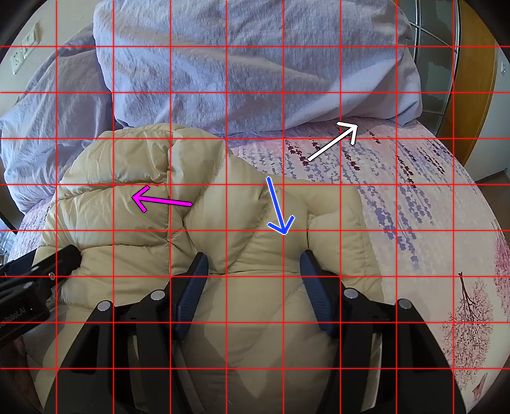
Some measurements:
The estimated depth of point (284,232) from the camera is 11 centimetres.
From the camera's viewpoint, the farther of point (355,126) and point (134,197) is point (355,126).
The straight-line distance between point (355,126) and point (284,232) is 29 centimetres.
